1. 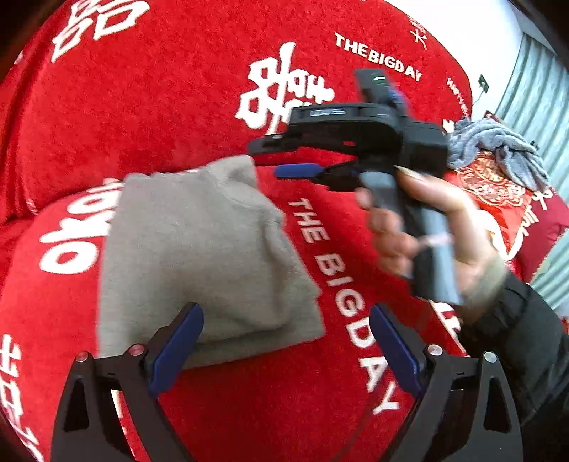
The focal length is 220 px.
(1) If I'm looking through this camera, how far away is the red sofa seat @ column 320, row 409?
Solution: 155 millimetres.
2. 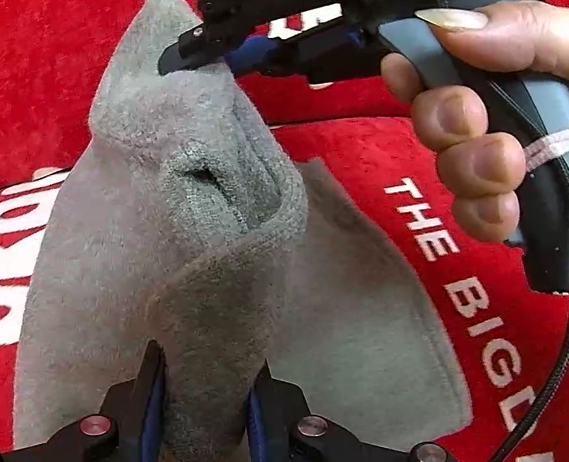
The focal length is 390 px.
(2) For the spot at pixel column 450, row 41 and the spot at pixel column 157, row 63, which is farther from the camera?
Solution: The spot at pixel column 157, row 63.
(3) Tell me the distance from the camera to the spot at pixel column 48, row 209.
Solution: 325 millimetres.
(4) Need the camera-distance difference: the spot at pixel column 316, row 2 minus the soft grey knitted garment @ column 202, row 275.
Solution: 39 millimetres.
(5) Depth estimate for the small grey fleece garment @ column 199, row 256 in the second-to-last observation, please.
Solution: 193 millimetres.
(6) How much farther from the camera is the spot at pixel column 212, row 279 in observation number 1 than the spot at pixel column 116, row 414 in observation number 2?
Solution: 105 millimetres.
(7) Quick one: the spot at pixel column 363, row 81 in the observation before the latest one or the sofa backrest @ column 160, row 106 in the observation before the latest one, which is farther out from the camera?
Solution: The sofa backrest @ column 160, row 106 in the observation before the latest one.
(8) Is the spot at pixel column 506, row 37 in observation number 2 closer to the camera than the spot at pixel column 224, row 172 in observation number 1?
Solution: Yep.
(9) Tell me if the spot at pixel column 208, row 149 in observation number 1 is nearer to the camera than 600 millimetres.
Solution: Yep.
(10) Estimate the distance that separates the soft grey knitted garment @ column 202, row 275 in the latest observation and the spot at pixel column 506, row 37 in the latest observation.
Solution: 109 millimetres.
